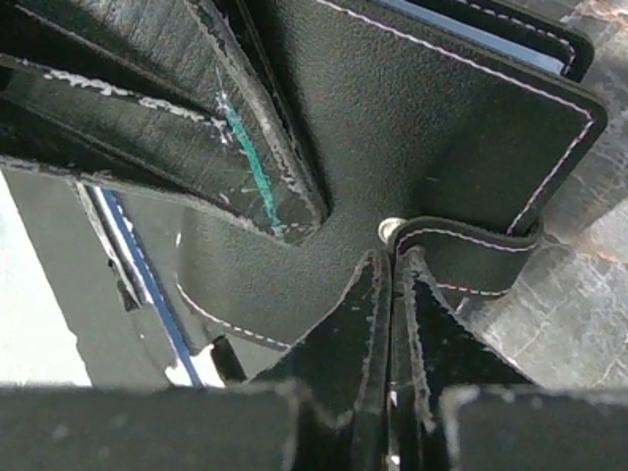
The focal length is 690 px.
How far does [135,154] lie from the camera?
14.9 centimetres

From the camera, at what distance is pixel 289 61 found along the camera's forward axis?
13.2cm

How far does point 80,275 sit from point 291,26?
188 millimetres

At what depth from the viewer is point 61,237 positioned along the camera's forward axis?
0.291 metres

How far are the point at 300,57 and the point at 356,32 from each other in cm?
1.3

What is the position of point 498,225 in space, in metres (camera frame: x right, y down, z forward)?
(0.040, -0.002, 0.145)

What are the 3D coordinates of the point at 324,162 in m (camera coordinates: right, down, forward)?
(0.003, -0.016, 0.147)

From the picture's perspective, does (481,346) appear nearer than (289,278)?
Yes

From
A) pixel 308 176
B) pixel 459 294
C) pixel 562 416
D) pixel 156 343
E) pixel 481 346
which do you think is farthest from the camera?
pixel 156 343

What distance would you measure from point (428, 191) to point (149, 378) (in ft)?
0.519

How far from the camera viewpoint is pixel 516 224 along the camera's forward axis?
14.3 cm

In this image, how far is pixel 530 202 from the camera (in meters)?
0.138

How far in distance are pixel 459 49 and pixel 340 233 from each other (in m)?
0.055

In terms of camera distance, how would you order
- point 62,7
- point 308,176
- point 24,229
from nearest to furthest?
point 62,7 < point 308,176 < point 24,229

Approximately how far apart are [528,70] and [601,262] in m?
0.059

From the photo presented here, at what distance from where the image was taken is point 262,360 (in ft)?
0.759

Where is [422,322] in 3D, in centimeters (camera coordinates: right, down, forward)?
(1.6, 1.3, 10.1)

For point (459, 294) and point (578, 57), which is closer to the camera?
point (578, 57)

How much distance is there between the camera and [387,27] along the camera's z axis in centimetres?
12.1

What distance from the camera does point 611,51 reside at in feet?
0.492

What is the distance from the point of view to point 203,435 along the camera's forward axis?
0.035m

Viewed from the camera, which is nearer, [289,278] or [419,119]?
[419,119]

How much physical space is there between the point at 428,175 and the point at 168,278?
0.141 m
